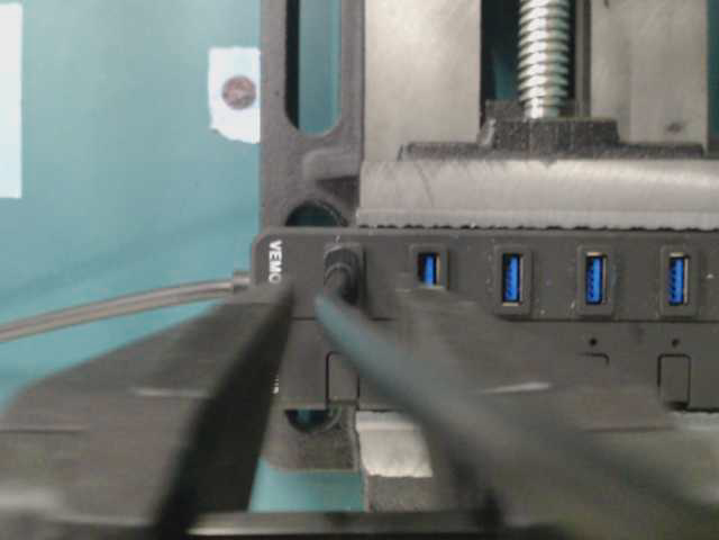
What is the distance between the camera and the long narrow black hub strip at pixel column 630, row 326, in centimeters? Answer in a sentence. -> From the viewpoint of this photo, the long narrow black hub strip at pixel column 630, row 326 is 18.1 cm away.
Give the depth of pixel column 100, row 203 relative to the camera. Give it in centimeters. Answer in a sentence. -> Pixel column 100, row 203 is at a depth of 23.5 cm.
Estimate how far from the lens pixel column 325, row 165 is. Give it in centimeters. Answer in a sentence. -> The image puts pixel column 325, row 165 at a depth of 22.1 cm.
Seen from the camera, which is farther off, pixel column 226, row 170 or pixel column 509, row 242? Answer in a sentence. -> In this photo, of pixel column 226, row 170 and pixel column 509, row 242, the more distant one is pixel column 226, row 170.
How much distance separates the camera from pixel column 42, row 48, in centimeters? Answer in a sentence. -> From the viewpoint of this photo, pixel column 42, row 48 is 23.3 cm away.
